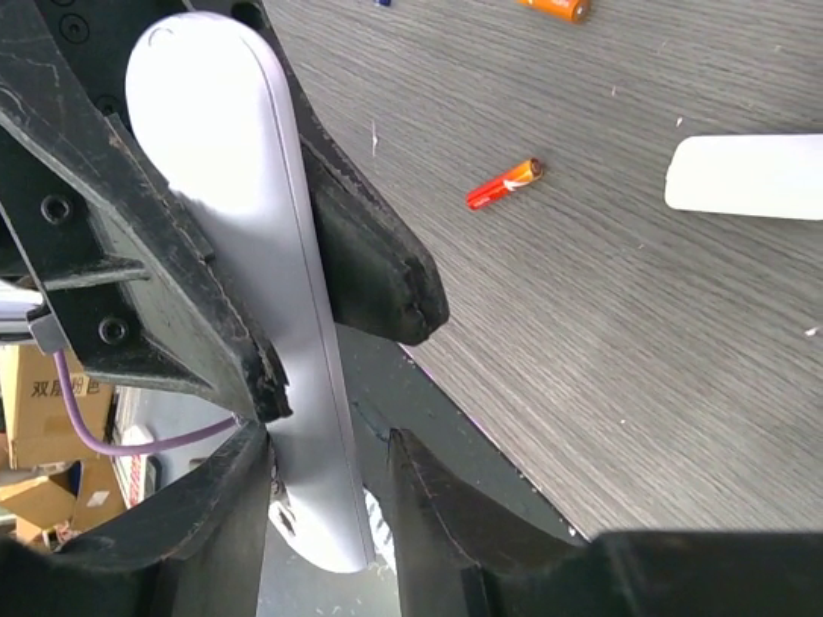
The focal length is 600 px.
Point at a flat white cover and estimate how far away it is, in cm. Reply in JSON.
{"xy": [747, 175], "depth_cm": 21.0}
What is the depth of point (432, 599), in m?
0.080
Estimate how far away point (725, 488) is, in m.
0.225
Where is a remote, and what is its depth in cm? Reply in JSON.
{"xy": [240, 167], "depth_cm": 9.4}
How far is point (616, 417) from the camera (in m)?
0.260
